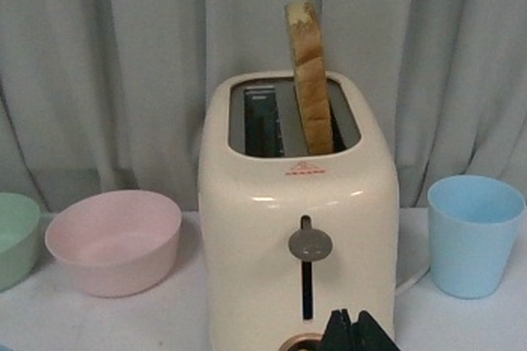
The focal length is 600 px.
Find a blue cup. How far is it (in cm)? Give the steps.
Pixel: (459, 244)
Edges: (476, 177), (476, 297)
Apparent size = 297 − 177 = 120 px
Real size ≈ 9.7 cm
Distance from the camera = focal length × real size ÷ apparent size = 600 × 9.7 ÷ 120 = 48.5 cm
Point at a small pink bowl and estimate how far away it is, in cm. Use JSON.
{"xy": [115, 240], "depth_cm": 55.9}
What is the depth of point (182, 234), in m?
0.57
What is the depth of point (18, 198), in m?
0.56
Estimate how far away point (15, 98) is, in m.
0.52
